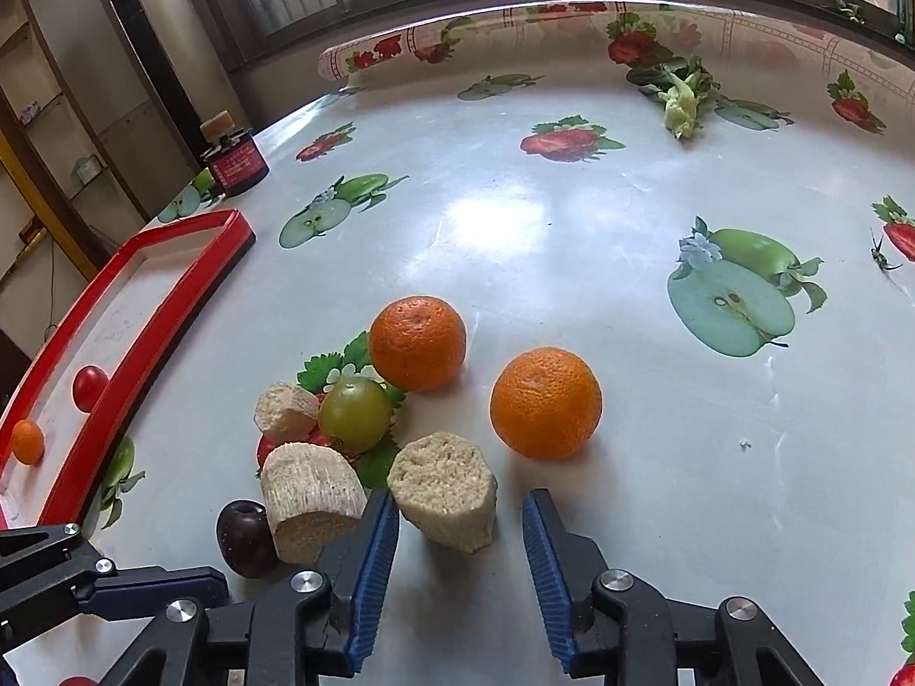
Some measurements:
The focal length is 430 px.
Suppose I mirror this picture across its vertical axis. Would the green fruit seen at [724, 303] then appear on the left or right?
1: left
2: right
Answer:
1: left
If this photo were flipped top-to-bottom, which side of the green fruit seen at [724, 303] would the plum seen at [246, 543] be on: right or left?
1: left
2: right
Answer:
1: left
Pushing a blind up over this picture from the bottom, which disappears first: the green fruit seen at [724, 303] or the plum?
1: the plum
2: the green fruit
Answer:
1: the plum
